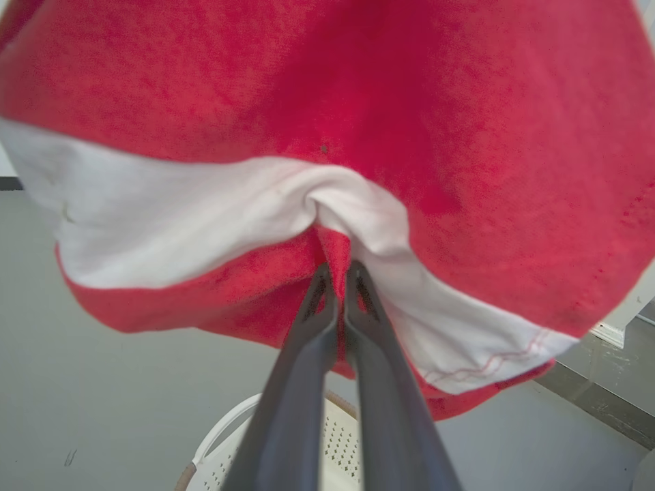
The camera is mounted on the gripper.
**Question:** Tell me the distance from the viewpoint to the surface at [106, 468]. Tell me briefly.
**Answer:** Close to 456mm.

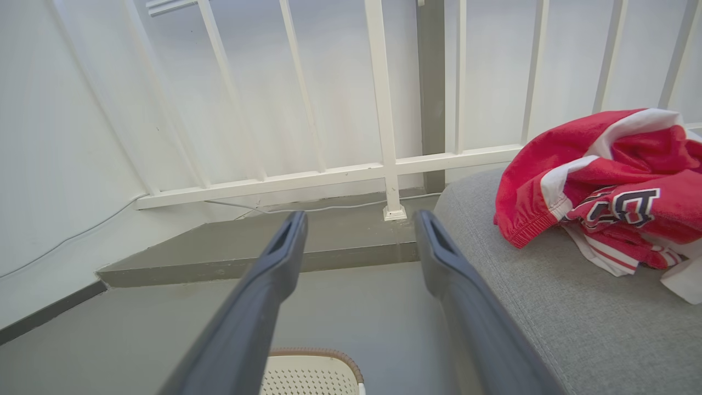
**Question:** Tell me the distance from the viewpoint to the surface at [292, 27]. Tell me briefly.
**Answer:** Close to 652mm.

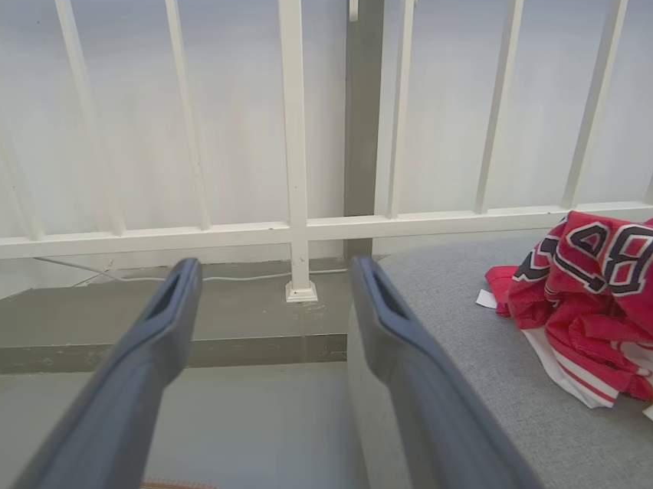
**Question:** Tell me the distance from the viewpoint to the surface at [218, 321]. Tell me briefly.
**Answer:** Close to 812mm.

